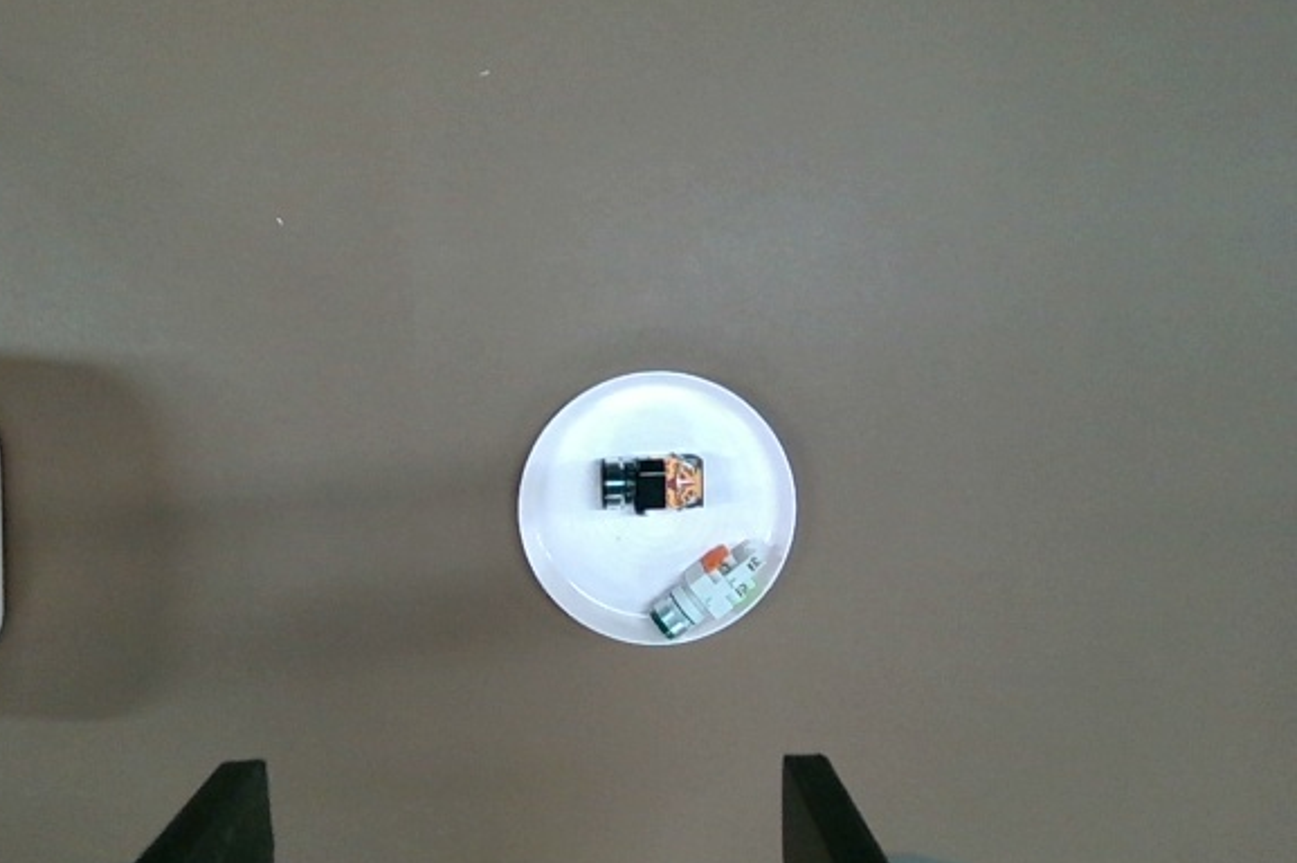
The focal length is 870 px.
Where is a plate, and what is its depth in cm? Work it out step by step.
Position in the image: (605, 565)
Edge pixels: (518, 507), (794, 507)
Size in the image = 794 − 518 = 276 px
True size ≈ 18.5 cm
Distance = focal length × true size ÷ size in the image = 870 × 18.5 ÷ 276 = 58.3 cm
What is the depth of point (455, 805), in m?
0.620
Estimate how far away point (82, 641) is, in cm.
61.3
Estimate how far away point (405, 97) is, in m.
0.569
